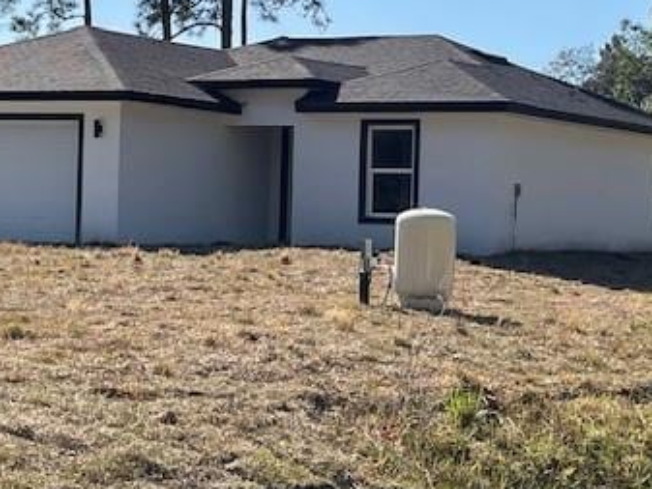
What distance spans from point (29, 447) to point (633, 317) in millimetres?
8683

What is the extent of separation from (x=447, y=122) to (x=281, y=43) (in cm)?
754

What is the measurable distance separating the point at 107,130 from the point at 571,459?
1306 cm

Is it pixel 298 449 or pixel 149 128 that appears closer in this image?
pixel 298 449

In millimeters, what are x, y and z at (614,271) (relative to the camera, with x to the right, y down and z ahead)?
(4411, 416, 19383)

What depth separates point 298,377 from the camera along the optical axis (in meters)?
9.83

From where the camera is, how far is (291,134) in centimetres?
2262

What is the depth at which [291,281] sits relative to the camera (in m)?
15.6

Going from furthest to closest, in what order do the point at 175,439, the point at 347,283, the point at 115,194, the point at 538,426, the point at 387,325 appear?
the point at 115,194 → the point at 347,283 → the point at 387,325 → the point at 538,426 → the point at 175,439

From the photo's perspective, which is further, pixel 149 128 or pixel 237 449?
pixel 149 128

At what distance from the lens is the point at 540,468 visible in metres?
9.04

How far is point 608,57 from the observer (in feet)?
249

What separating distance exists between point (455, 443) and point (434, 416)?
44 cm

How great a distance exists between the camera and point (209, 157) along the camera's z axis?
22.6 metres

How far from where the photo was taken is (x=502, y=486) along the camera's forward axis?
8.65m

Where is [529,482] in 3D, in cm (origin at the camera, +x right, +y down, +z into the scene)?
(140, 164, 884)

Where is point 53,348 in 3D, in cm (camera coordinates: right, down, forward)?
(-214, 82, 1015)

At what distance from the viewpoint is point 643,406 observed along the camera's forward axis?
10.7m

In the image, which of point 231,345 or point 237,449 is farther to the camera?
point 231,345

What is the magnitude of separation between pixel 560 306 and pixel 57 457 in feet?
29.1

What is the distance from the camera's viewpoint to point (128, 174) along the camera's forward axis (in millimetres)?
20784

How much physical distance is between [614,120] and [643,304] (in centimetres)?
738

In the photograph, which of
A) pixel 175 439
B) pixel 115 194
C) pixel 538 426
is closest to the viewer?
pixel 175 439
